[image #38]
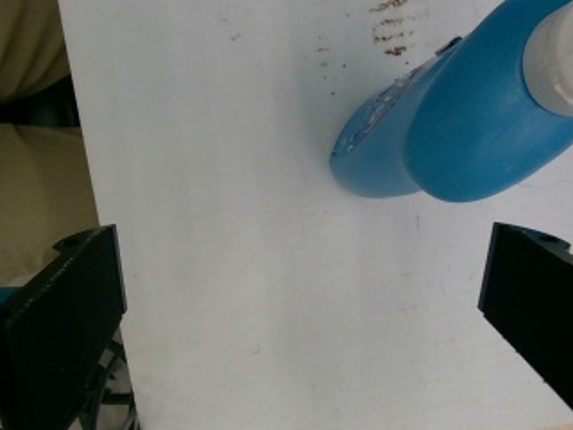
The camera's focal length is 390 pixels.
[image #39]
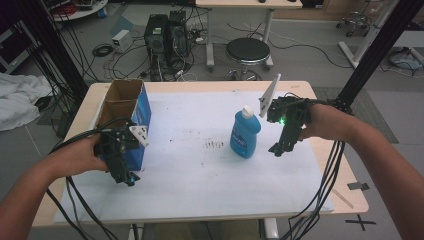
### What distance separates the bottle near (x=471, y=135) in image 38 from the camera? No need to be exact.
134 millimeters.

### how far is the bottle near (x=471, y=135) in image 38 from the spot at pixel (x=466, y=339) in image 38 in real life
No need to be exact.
My estimate is 232 millimeters.

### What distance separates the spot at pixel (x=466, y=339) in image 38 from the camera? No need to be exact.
Approximately 313 millimeters.

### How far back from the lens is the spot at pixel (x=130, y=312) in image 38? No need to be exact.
Somewhere near 287 millimeters.

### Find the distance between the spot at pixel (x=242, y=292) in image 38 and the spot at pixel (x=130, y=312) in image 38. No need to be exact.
Close to 87 millimeters.

